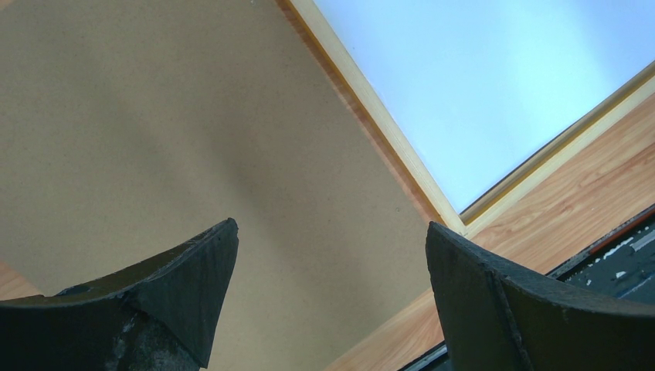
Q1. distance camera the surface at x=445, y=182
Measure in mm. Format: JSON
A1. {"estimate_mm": 322}

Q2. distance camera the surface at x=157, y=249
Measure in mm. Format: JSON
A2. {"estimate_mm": 296}

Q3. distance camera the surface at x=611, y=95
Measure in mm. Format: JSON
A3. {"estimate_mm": 332}

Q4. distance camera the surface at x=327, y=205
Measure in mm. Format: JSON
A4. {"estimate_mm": 312}

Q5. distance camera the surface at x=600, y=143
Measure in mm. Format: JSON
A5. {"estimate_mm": 352}

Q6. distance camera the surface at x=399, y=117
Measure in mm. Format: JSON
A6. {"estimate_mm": 301}

